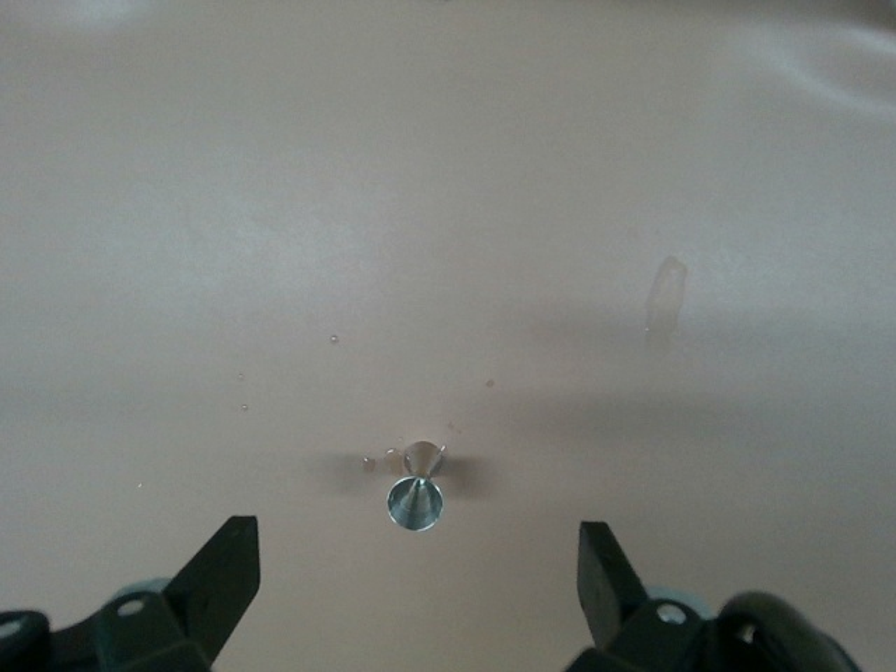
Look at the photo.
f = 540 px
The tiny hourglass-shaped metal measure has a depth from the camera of forty-seven centimetres.
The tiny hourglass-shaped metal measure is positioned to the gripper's left.
